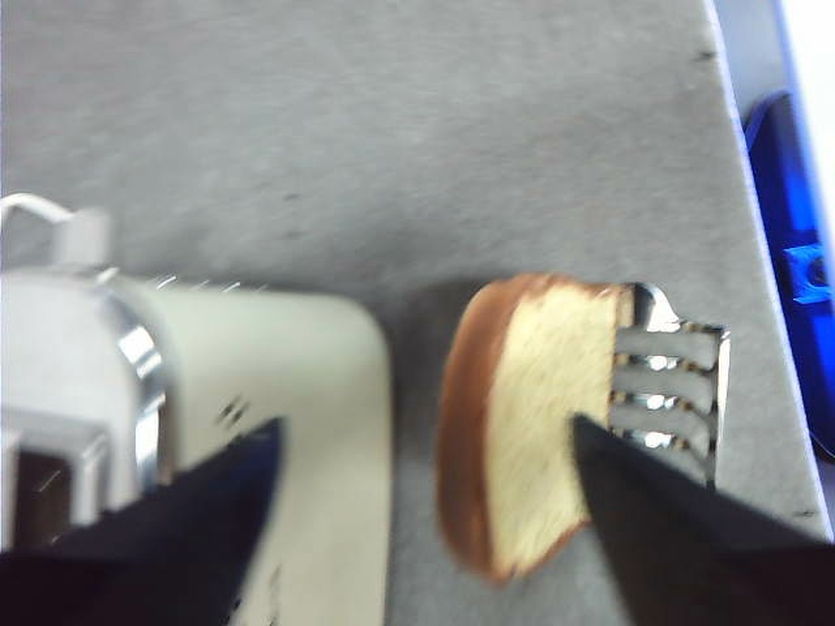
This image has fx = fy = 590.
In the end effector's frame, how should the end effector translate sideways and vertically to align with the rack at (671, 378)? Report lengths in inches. The sideways and vertical offset from the gripper's axis to the rack at (671, 378) is 4.7 in to the right and 2.4 in down.
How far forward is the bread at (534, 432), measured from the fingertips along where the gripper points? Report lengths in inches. 2.9 in.
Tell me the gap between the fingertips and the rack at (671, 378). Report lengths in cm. Approximately 20.1 cm.
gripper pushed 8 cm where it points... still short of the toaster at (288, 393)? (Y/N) Y
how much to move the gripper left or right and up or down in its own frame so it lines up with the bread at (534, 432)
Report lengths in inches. In the end effector's frame, pointing the fingers straight at the bread at (534, 432) calls for a shift of 1.5 in to the right and 1.8 in down.
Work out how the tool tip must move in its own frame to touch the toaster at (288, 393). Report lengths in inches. Move the gripper 2.3 in to the left, 1.8 in down and 4.1 in forward.
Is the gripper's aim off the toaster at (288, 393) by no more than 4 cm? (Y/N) N
